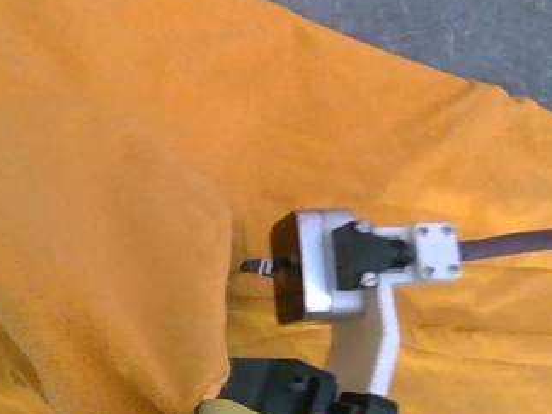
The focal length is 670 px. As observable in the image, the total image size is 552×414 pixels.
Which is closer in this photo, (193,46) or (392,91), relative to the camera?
(193,46)

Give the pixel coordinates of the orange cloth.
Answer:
(108, 210)

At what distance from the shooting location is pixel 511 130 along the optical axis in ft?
1.391

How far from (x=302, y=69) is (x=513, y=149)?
0.510 ft

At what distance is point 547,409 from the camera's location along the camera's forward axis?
41.9 centimetres

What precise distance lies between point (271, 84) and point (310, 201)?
2.43 inches

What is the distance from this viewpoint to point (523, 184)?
1.400 ft

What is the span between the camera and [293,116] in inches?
13.38

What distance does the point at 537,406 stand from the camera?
41.4cm

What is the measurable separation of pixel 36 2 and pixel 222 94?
0.312ft

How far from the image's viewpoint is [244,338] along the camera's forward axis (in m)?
0.314

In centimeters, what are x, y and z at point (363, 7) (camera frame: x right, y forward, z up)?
(4.7, 37.2, 10.9)

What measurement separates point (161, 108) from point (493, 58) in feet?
0.733

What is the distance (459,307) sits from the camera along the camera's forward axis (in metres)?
0.384

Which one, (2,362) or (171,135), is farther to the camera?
(171,135)

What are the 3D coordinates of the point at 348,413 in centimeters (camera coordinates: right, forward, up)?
(2.1, 20.5, -6.1)

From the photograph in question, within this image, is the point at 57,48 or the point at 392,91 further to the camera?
the point at 392,91

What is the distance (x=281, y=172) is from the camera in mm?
333
